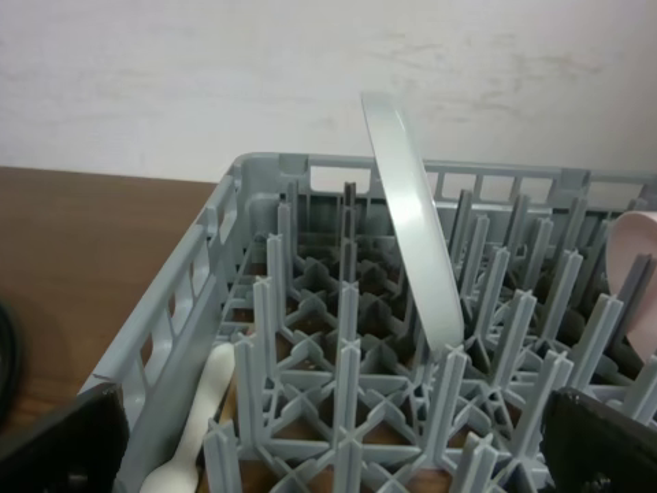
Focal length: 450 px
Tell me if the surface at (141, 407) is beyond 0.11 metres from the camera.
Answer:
yes
